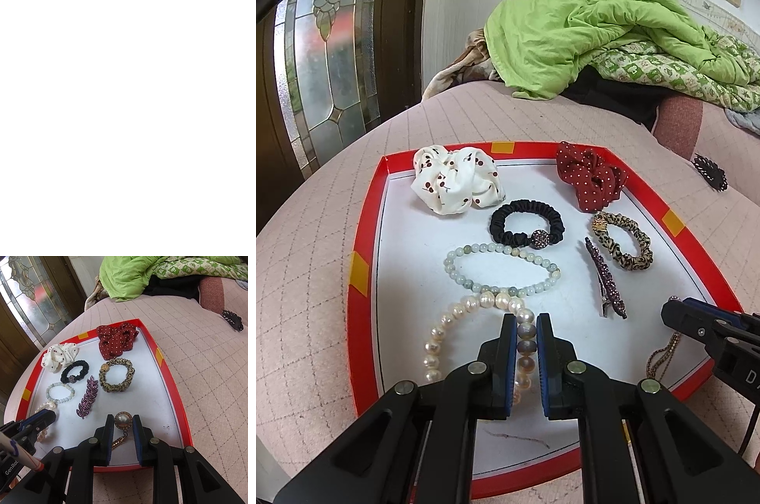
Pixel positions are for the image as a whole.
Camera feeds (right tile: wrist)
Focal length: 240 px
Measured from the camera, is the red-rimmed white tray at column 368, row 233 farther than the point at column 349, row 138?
no
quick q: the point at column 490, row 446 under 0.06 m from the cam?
no
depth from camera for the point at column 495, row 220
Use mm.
180 mm
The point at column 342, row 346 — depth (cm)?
11.7 cm
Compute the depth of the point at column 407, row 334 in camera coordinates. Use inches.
5.0 in
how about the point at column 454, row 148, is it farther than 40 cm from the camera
no
